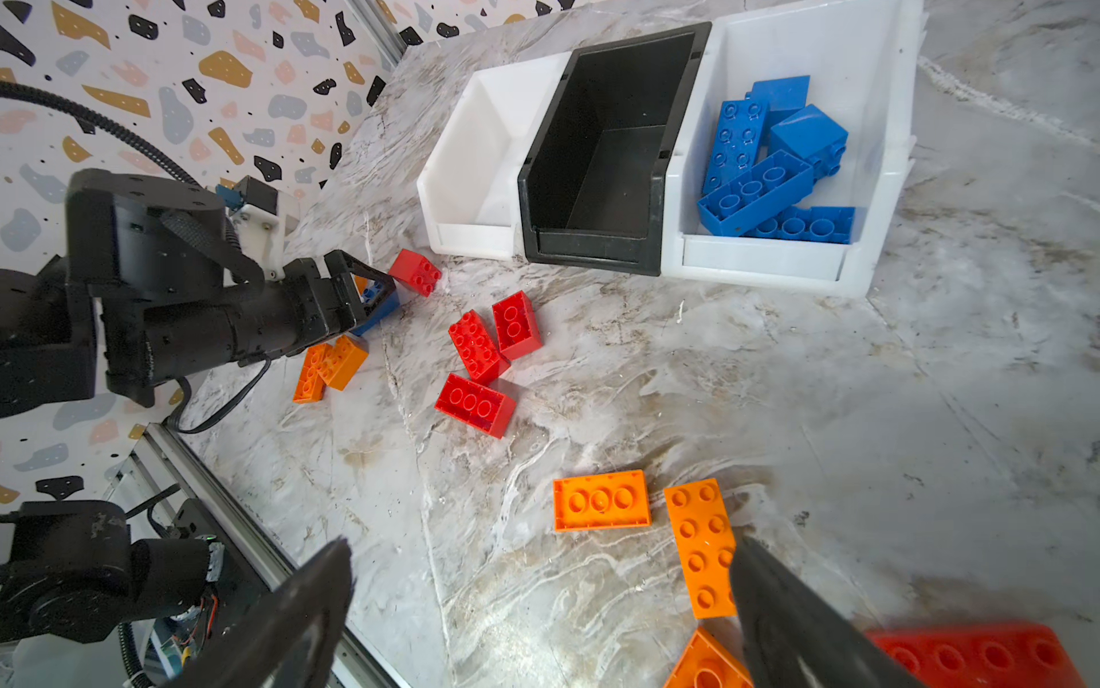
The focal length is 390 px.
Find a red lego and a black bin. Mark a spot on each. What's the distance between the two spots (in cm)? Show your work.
Red lego: at (513, 313), depth ≈ 34.5 cm
Black bin: at (593, 168), depth ≈ 39.1 cm
Gap across the image ≈ 16.1 cm
Depth gap = 39.1 - 34.5 = 4.6 cm
Straight-line distance = sqrt(gap across the image^2 + depth gap^2) = sqrt(16.1^2 + 4.6^2) = 16.7 cm
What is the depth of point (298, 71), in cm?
63.7
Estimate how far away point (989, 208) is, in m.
0.24
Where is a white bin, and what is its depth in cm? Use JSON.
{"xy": [845, 41], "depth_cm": 26.5}
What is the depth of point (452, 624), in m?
0.28
